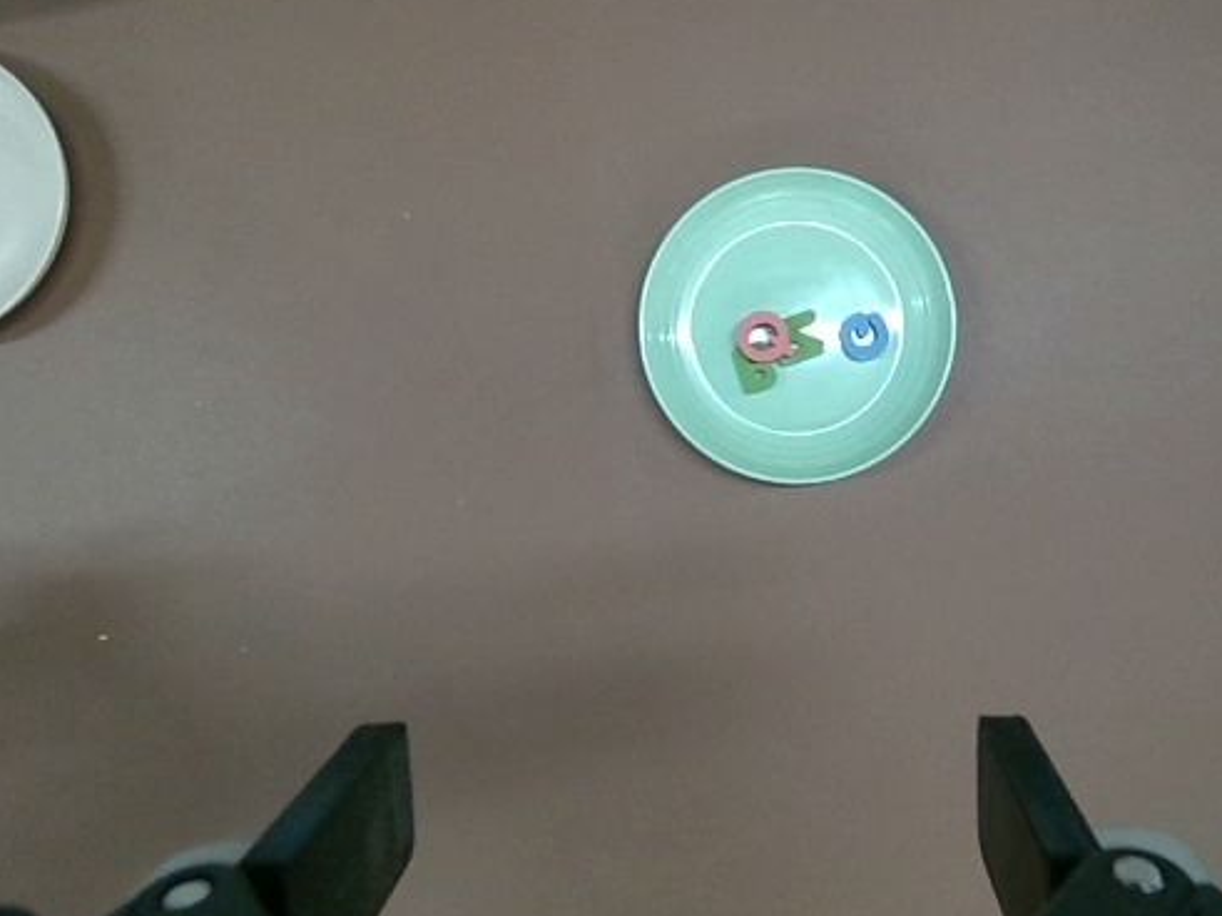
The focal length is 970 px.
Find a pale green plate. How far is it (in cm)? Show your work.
Position in the image: (787, 242)
Edge pixels: (797, 168), (797, 484)
Span in pixels = 484 - 168 = 316 px
True span ~ 19.9 cm
Distance = focal length * true span / span in pixels = 970 * 19.9 / 316 = 61.1 cm
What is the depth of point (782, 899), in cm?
60.7
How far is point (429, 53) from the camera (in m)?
0.634
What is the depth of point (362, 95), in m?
0.633
